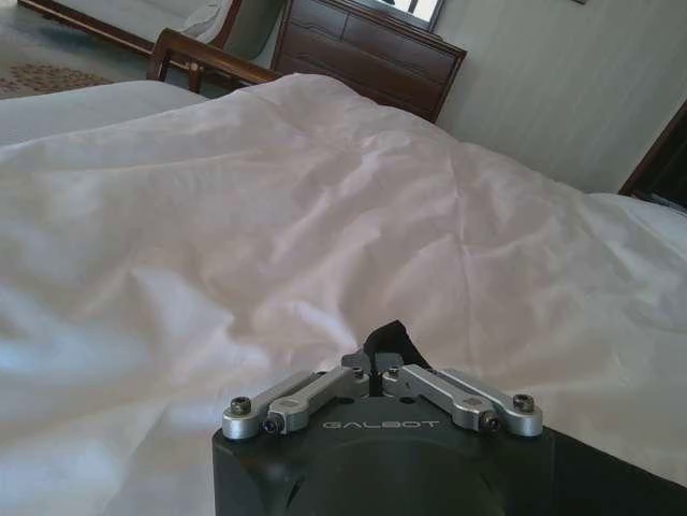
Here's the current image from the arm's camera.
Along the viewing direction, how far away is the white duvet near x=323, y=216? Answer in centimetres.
About 50.5 cm.
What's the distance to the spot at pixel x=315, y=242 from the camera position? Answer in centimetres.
About 45.3 cm.
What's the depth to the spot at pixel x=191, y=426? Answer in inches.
About 8.8 in.
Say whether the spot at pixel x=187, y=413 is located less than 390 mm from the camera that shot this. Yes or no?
Yes.
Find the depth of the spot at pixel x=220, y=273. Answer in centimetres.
About 35.7 cm.
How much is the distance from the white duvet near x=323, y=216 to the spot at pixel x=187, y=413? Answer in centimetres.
About 31.3 cm.
